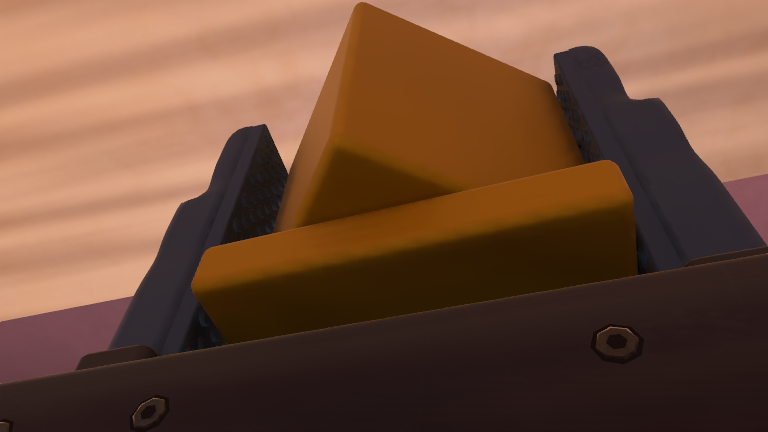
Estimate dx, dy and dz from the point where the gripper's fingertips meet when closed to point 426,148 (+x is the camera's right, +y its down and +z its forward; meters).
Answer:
(-0.001, 0.013, -0.058)

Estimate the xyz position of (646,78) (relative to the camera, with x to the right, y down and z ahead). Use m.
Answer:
(0.131, -0.069, 0.302)

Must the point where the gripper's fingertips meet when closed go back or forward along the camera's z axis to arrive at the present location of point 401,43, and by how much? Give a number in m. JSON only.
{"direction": "back", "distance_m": 0.029}

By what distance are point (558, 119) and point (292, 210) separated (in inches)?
2.34

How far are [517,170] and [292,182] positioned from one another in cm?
5.1

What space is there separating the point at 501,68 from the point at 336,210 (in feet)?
0.206

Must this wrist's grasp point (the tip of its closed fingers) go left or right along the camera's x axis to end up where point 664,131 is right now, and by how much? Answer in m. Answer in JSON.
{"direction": "right", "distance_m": 0.041}

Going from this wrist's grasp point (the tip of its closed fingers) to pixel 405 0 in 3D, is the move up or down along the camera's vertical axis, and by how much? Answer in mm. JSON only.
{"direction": "up", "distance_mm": 78}

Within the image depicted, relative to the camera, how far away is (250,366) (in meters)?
0.069

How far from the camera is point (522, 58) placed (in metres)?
0.297

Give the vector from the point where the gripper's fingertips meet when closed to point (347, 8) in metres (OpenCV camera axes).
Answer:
(-0.024, -0.075, 0.134)

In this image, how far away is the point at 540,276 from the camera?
86 mm

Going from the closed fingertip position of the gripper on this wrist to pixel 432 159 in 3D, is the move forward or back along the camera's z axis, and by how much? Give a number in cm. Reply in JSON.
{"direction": "back", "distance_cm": 6.0}

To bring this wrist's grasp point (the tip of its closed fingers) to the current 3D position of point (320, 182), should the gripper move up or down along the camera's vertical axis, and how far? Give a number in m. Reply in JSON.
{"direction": "down", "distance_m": 0.018}

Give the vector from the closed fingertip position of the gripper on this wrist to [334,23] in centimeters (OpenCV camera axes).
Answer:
(-3.1, -6.9, 13.8)

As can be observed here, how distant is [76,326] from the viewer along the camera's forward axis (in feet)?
5.122

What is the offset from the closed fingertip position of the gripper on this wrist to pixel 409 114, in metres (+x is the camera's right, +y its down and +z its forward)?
(-0.003, 0.006, -0.052)

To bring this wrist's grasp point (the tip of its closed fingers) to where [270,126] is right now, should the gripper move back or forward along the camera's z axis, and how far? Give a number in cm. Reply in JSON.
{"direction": "forward", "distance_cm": 17.4}

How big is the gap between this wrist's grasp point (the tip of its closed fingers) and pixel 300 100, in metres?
0.176

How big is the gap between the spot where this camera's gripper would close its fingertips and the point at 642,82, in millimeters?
201
